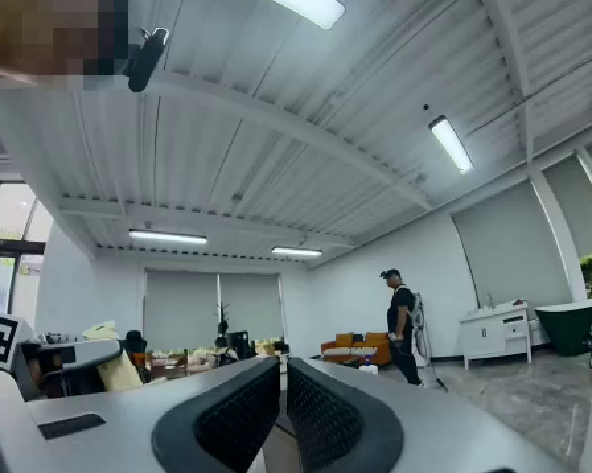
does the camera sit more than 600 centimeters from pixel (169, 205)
No.
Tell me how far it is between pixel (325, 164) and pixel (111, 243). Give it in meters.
About 4.191 meters.
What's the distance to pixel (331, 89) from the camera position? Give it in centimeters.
About 150.5 centimeters.
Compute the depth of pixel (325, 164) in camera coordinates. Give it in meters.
About 2.350 meters.
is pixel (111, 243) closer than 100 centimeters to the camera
No.
